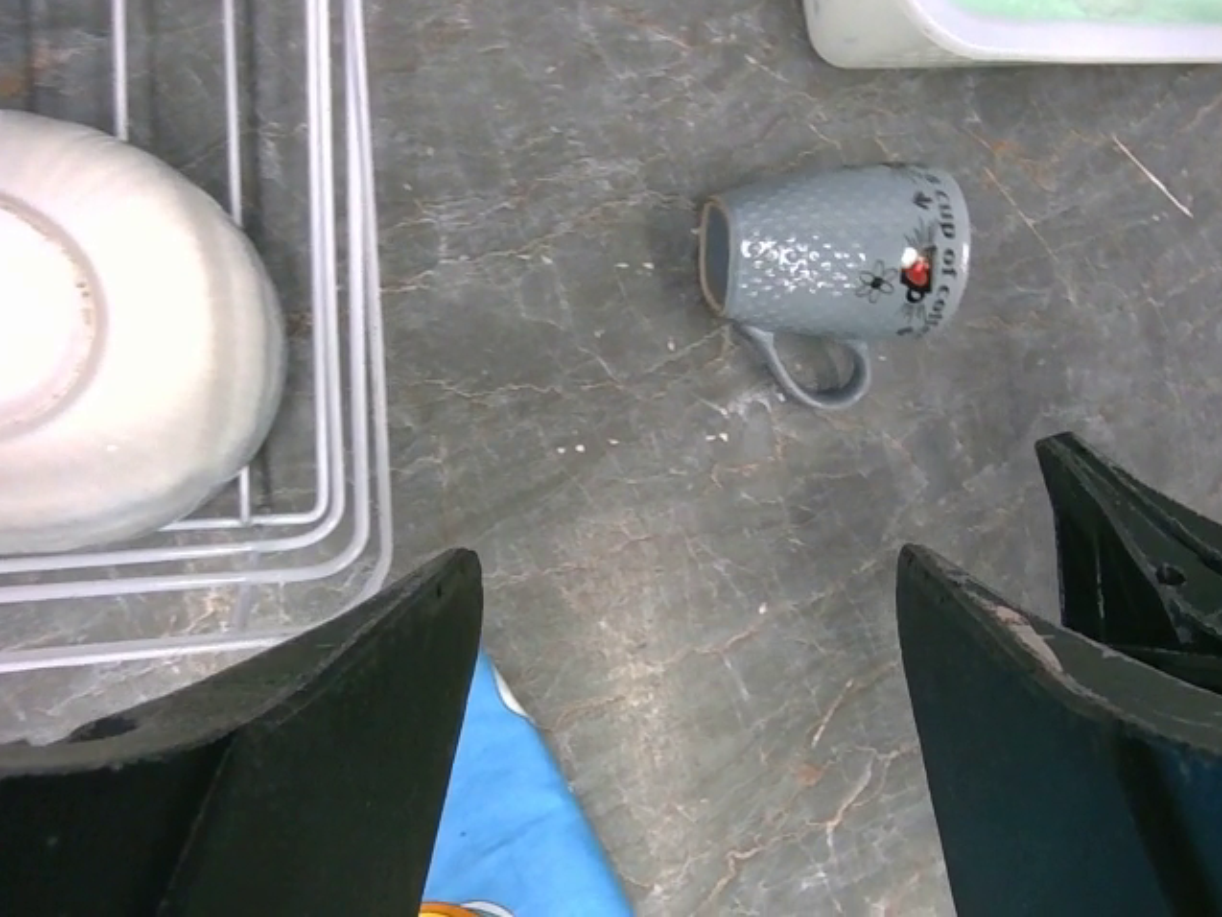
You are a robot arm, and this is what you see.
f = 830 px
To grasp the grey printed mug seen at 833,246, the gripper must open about 9.4 centimetres.
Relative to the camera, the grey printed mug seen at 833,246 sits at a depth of 29.3 centimetres.
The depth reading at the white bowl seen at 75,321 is 18.1 centimetres.
